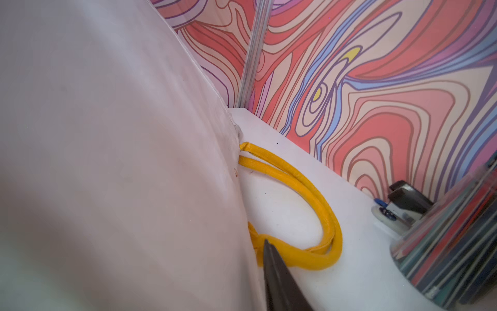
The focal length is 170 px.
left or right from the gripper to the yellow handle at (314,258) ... right
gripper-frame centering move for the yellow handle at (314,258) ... 7.7 centimetres right; 8.4 centimetres down
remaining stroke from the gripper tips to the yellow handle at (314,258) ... 5.7 centimetres
